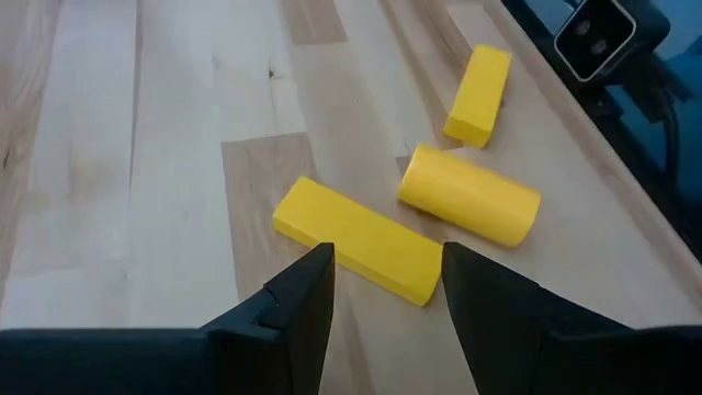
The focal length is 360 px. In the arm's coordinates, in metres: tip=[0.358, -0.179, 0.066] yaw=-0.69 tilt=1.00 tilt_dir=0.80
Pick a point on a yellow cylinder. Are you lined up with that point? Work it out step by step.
Yellow cylinder: at (471, 195)
Spot straight below the gripper: (364, 318)
Gap right in the picture ~ 0.044 m
Gap up in the picture ~ 0.044 m
Picture right, in the arm's axes = (cos(yaw), sin(yaw)) = (cos(-0.69), sin(-0.69)) = (0.771, -0.637)
Picture up, in the arm's axes = (-sin(yaw), cos(yaw)) = (0.637, 0.771)
Move = gap right * picture right + gap up * picture up = 0.044 * (0.771, -0.637) + 0.044 * (0.637, 0.771) = (0.062, 0.006) m
Goal = tip + move = (0.358, -0.179) + (0.062, 0.006) = (0.420, -0.173) m
Length of the move = sqrt(0.062**2 + 0.006**2) = 0.062 m
Lined up (within 0.02 m)? 0.062 >= 0.02, so no
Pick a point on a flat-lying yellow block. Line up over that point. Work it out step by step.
Flat-lying yellow block: at (357, 240)
Spot straight below the gripper: (364, 318)
Gap right in the picture ~ -0.005 m
Gap up in the picture ~ 0.027 m
Picture right, in the arm's axes = (cos(yaw), sin(yaw)) = (cos(-0.69), sin(-0.69)) = (0.771, -0.637)
Picture up, in the arm's axes = (-sin(yaw), cos(yaw)) = (0.637, 0.771)
Move = gap right * picture right + gap up * picture up = -0.005 * (0.771, -0.637) + 0.027 * (0.637, 0.771) = (0.013, 0.024) m
Goal = tip + move = (0.358, -0.179) + (0.013, 0.024) = (0.371, -0.155) m
Length of the move = sqrt(0.013**2 + 0.024**2) = 0.027 m
Lined up already (within 0.02 m)? 0.027 >= 0.02, so no
